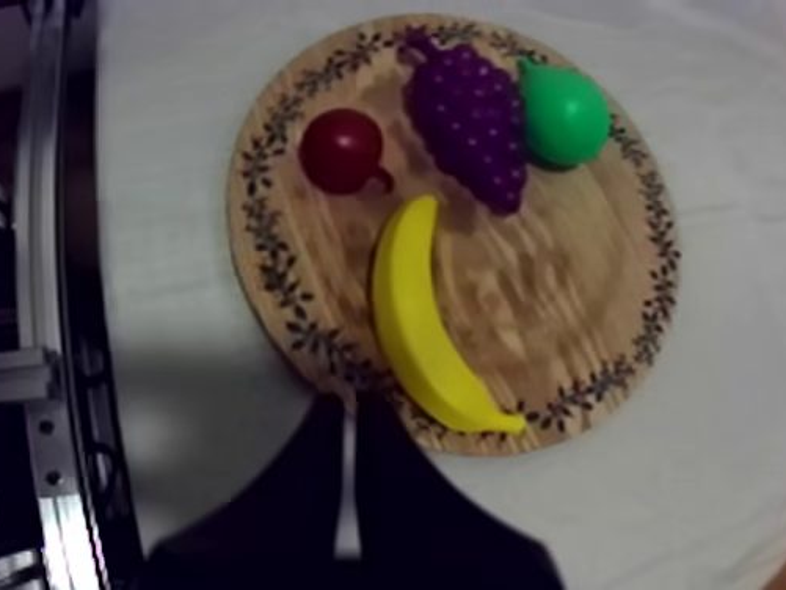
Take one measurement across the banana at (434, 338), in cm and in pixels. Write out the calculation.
Real size ≈ 12.4 cm
Edges: (387, 221), (472, 431)
Apparent size = √((472 − 387)² + (431 − 221)²) = 227 px
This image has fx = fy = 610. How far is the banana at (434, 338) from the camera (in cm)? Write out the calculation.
Distance from the camera = focal length × real size / apparent size = 610 × 12.4 / 227 = 33.3 cm
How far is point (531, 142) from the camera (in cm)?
37.7
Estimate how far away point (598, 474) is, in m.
0.35
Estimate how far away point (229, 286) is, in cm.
33.8
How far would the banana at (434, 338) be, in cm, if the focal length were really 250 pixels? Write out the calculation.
Distance from the camera = focal length × real size / apparent size = 250 × 12.4 / 227 = 13.7 cm
